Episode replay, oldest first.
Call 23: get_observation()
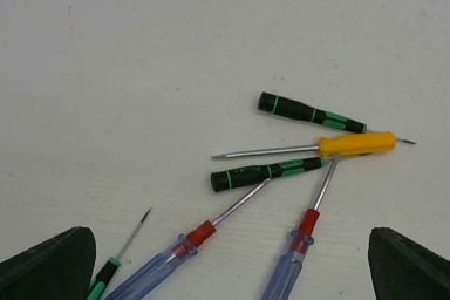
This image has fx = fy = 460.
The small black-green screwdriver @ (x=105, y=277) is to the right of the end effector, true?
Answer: No.
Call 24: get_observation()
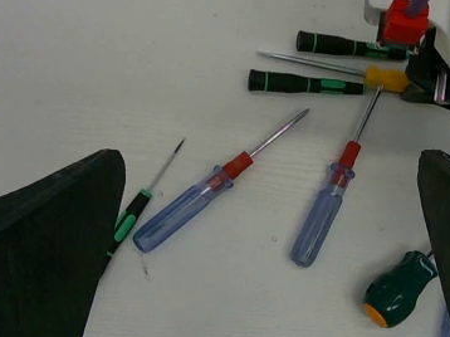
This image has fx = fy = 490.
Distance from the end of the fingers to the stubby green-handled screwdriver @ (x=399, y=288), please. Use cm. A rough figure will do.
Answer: Approximately 25 cm.
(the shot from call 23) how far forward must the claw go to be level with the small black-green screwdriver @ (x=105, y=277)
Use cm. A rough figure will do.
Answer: Approximately 8 cm.
